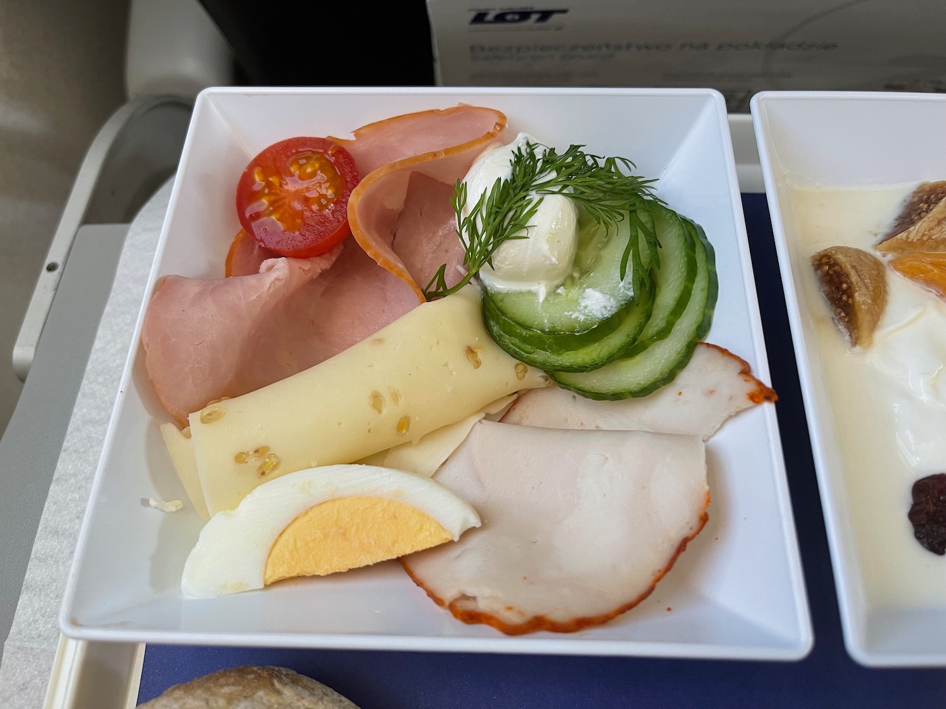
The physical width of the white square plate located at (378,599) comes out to 0.126m.
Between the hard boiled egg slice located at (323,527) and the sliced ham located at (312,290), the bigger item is the sliced ham.
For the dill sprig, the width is 0.040m.
